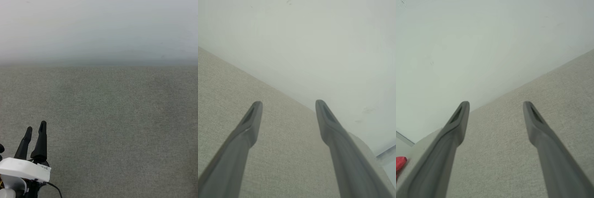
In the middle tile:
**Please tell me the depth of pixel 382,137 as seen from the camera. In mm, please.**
Maybe 1024 millimetres.

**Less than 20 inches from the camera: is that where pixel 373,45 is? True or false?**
False.

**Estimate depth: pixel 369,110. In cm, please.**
Estimated at 84.2 centimetres.

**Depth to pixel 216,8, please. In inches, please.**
Somewhere near 18.0 inches.

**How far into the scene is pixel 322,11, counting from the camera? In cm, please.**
50.8 centimetres.

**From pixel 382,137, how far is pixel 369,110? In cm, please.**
That's roughly 34.9 centimetres.

